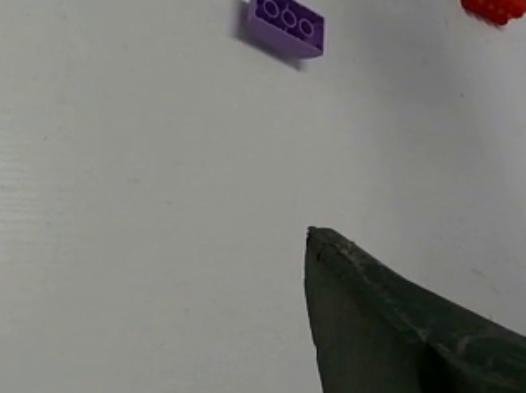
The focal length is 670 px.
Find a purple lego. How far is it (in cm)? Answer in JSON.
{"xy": [288, 28], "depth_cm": 45.9}
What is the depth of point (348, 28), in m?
0.527
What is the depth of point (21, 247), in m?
0.331
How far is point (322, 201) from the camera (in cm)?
45.7
